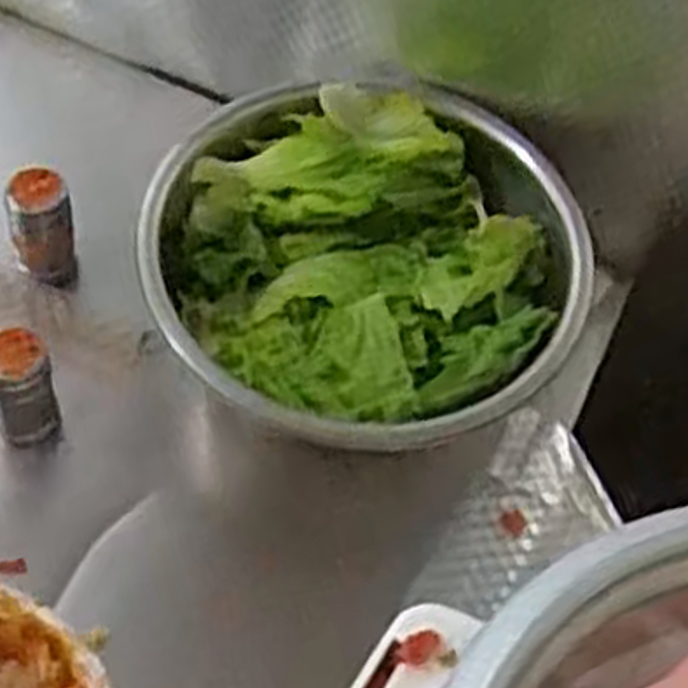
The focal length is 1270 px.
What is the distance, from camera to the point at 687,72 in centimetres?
79.7

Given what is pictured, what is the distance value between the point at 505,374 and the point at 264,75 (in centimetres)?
29.1

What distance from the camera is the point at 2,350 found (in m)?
0.732

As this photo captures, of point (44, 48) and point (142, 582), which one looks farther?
point (44, 48)

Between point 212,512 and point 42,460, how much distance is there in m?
0.112

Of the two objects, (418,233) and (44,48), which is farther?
(44,48)

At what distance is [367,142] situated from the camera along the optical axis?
82.3 cm

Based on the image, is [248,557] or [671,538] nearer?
[671,538]

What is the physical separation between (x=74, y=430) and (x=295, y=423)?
0.543ft

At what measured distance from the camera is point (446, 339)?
773 mm

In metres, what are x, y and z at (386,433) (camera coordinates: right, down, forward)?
(0.024, 0.050, 0.720)

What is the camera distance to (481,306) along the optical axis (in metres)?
0.790

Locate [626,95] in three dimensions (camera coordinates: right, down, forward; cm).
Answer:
(18.1, -16.0, 82.0)

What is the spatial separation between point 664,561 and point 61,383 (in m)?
0.433

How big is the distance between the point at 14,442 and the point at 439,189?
312 mm

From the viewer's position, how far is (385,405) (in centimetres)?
75.3

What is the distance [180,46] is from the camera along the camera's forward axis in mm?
909

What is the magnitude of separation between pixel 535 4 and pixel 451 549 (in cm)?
34.6

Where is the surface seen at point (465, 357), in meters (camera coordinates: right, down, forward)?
(0.072, 0.008, 0.763)

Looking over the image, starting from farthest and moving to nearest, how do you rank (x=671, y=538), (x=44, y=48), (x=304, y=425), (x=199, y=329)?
(x=44, y=48) → (x=199, y=329) → (x=304, y=425) → (x=671, y=538)

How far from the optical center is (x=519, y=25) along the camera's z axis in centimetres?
81.5

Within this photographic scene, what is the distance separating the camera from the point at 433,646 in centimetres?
52.7

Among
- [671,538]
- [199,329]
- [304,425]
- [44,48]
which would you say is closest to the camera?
[671,538]
